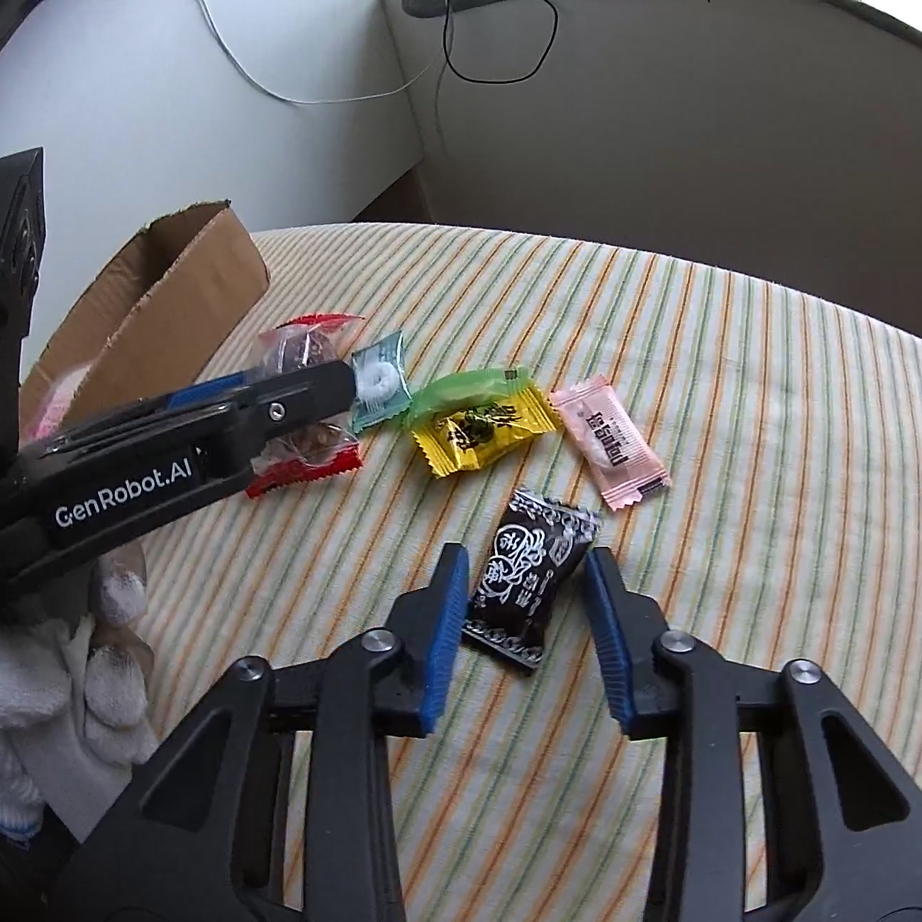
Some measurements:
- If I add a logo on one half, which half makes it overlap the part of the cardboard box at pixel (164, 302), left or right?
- left
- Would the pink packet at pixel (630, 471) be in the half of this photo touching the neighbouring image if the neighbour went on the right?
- yes
